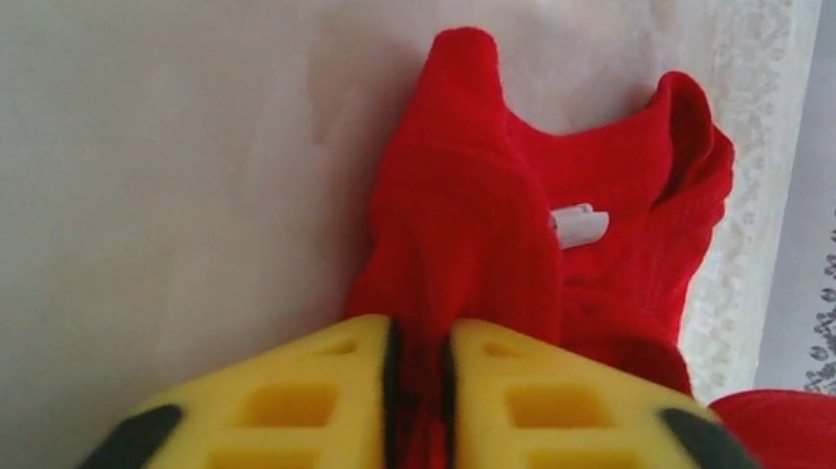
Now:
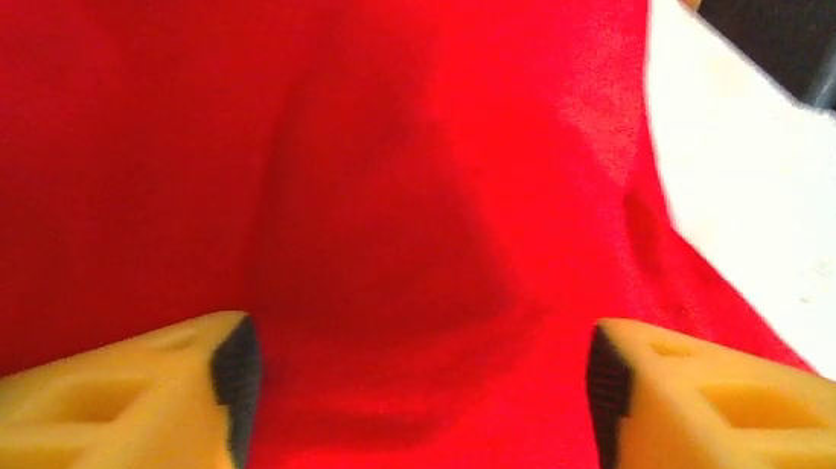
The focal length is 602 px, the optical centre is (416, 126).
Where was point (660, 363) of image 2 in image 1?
on the gripper
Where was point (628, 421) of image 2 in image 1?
on the gripper
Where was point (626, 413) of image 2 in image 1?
on the gripper
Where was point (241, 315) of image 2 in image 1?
on the gripper
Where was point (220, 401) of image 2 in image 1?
on the gripper
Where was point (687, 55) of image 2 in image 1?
hidden
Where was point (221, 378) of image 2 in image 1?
on the gripper
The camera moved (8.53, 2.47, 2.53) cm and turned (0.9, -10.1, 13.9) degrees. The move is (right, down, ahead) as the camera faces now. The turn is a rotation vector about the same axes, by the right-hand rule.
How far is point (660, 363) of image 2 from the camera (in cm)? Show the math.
Same point in image 1: it moves with the camera, so can't triangulate
Depth by eye ≈ 7.5 cm
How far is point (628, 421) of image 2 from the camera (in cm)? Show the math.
Same point in image 1: it moves with the camera, so can't triangulate
Depth by eye ≈ 7.9 cm
